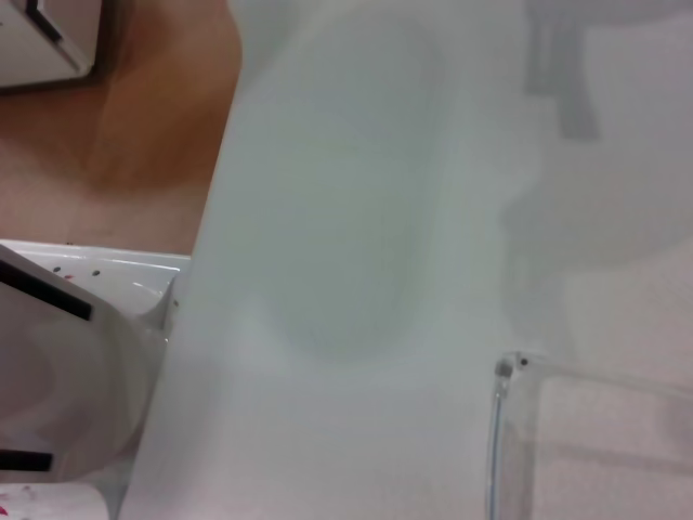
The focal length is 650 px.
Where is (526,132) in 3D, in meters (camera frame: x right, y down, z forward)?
(0.080, -0.060, 0.305)

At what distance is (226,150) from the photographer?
0.323 metres

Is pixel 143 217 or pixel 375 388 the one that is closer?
pixel 375 388

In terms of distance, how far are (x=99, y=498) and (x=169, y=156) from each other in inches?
28.46

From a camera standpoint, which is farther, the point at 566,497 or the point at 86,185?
the point at 86,185

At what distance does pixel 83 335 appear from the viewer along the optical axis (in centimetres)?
65.5

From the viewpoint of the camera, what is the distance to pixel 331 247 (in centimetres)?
30.0

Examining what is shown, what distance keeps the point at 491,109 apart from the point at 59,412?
517 mm

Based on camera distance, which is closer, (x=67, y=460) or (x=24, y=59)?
(x=67, y=460)

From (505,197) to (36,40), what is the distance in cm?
114.4

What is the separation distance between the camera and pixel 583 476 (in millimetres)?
257

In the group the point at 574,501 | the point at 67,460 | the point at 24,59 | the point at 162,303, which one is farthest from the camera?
the point at 24,59

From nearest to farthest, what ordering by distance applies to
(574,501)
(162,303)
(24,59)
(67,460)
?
(574,501)
(67,460)
(162,303)
(24,59)

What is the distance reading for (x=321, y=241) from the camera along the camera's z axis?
30.1cm

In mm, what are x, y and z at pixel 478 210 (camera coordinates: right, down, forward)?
(56, -23, 296)

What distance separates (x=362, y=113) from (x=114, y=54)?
1.188 metres

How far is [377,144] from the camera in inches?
12.31

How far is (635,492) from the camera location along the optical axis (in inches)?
9.98

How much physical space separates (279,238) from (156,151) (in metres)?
1.046

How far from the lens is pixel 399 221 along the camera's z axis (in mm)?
300

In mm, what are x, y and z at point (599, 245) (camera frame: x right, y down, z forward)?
(106, -7, 284)

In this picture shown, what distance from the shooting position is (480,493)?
0.262m

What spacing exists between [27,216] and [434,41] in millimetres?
1158
